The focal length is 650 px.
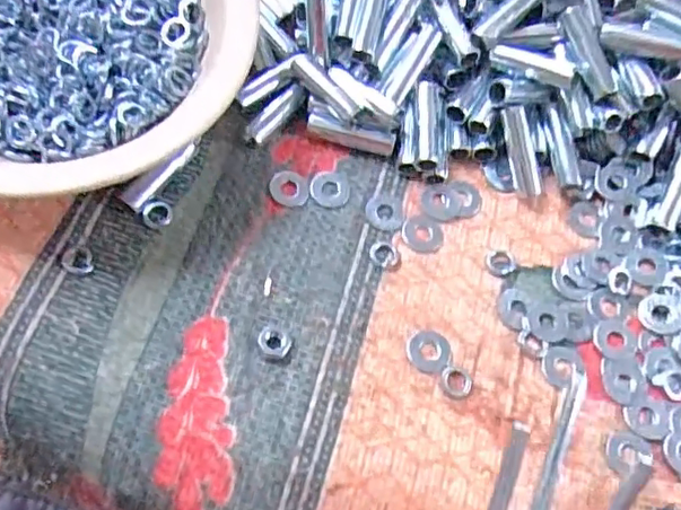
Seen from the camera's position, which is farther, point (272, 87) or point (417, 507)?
point (272, 87)

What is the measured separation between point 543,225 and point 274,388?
14.9cm

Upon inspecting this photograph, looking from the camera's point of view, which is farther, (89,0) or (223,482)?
(89,0)

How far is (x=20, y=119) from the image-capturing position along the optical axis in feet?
0.843

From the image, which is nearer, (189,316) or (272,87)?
(189,316)

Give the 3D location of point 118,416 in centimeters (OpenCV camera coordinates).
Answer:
(-8.5, 6.2, 24.4)

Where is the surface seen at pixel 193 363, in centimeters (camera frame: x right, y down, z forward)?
(-5.9, 4.4, 25.9)

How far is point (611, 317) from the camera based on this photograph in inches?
11.52

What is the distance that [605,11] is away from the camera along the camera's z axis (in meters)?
0.302

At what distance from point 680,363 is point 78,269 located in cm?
25.9

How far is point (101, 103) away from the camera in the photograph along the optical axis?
0.268m

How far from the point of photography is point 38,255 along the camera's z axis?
10.29 inches

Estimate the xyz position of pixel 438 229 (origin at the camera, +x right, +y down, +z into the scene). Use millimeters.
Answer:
(45, -12, 302)

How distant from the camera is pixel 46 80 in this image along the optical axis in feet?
0.871

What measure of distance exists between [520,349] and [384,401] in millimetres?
66

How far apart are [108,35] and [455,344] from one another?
0.658 ft

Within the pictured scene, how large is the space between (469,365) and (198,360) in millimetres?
114

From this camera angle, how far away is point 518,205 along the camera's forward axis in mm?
312

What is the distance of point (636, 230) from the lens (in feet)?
1.017

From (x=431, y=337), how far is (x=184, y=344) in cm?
10.5

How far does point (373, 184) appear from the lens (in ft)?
1.008
